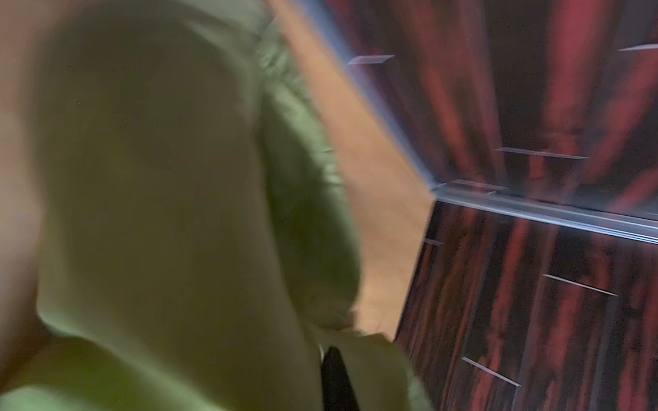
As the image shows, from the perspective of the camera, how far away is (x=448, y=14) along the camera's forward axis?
0.903 ft

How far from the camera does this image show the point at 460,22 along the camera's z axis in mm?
280

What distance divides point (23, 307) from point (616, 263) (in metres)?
0.888

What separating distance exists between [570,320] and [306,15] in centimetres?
73.6

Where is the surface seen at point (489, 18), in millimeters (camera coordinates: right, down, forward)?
(144, -159, 268)

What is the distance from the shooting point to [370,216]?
51.6 centimetres

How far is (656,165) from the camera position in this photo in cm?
39.8

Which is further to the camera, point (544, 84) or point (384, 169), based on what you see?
point (384, 169)

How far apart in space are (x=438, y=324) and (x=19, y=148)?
799 millimetres

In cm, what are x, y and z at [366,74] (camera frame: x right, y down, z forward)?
(5.4, -17.6, 41.8)

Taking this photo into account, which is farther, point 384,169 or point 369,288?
point 369,288

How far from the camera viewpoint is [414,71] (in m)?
0.376

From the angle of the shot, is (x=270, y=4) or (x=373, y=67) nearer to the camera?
(x=270, y=4)

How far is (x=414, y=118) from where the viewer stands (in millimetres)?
498

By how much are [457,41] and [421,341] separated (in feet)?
2.176

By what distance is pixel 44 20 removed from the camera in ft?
0.507

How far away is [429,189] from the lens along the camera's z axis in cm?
74.8

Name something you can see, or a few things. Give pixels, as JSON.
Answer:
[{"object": "fabric", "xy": [157, 159]}]
